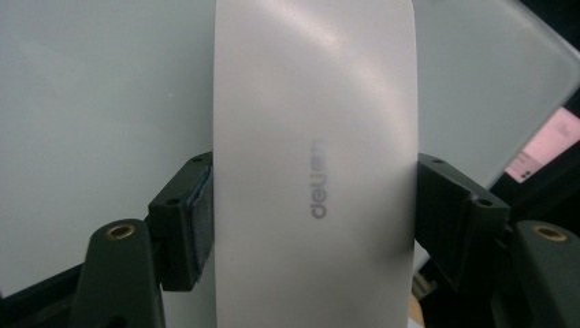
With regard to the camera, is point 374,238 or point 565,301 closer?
point 565,301

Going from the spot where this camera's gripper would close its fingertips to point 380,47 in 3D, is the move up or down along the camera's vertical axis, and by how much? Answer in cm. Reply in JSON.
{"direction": "up", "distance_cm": 4.2}

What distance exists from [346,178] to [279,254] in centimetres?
3.0

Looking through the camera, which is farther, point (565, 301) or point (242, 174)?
point (242, 174)

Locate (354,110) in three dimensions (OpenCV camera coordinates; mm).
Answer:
(19, -16, 88)

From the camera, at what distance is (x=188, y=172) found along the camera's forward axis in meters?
0.085

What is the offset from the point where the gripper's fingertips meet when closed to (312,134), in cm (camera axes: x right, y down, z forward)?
(-0.2, -1.5, -2.5)

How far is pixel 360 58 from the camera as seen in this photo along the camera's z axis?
88mm

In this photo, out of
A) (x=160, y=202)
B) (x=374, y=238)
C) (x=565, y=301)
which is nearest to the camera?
(x=565, y=301)

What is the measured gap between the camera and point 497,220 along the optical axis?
0.223 ft

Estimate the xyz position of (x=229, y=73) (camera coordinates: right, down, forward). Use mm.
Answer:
(-18, -27, 87)

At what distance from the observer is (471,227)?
0.230ft

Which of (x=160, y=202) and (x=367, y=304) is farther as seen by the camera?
(x=367, y=304)

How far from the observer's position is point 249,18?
0.289ft

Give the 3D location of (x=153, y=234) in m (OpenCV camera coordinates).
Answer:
(-0.032, 0.016, 0.069)

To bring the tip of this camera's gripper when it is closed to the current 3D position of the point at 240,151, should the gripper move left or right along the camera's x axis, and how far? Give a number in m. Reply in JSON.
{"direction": "left", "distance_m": 0.023}

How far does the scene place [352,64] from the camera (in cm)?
8.8

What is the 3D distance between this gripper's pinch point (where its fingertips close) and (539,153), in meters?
1.615

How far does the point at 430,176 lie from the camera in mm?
85

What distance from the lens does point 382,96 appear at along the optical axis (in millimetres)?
88

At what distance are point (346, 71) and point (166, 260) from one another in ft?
0.231

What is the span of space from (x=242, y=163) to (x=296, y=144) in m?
0.017

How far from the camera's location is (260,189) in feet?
0.288

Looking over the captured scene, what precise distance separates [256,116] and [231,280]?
5.0 centimetres

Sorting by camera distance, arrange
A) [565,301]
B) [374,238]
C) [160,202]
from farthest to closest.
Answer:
[374,238] → [160,202] → [565,301]
